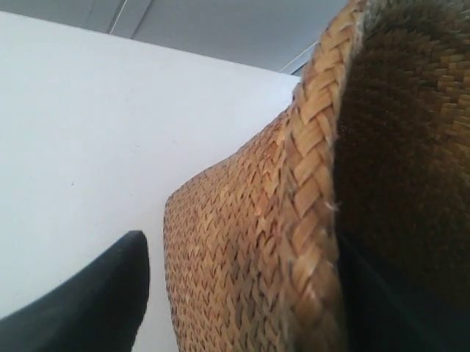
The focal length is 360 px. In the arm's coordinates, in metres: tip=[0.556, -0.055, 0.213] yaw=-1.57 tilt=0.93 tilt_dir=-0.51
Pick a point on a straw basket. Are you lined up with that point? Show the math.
Straw basket: pixel (382, 93)
Where the gripper would land if lowered vertically: (238, 255)
Error right in the picture ≈ 0.131 m
Error up in the picture ≈ 0.124 m
Picture right, in the arm's axes = (cos(yaw), sin(yaw)) = (cos(-1.57), sin(-1.57)) = (0.001, -1.000)
Picture up, in the arm's axes = (-sin(yaw), cos(yaw)) = (1.000, 0.001)
Move = error right × picture right + error up × picture up = 0.131 × (0.001, -1.000) + 0.124 × (1.000, 0.001) = (0.124, -0.131) m
New position = tip + move = (0.556, -0.055) + (0.124, -0.131) = (0.680, -0.186) m
Length of the move = √(0.124² + (-0.131)²) = 0.180 m
Lined up (within 0.02 m)? 0.180 ≥ 0.02, so no
